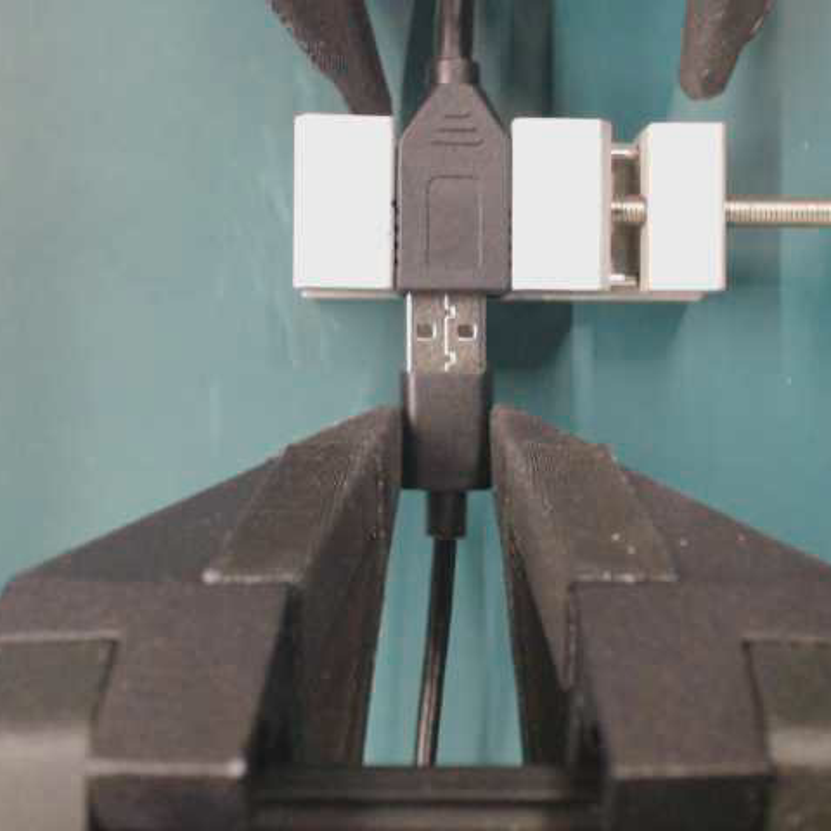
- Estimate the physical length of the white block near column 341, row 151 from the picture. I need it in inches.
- 0.9 inches
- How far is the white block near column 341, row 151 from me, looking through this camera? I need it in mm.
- 155 millimetres
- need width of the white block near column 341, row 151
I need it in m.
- 0.013 metres
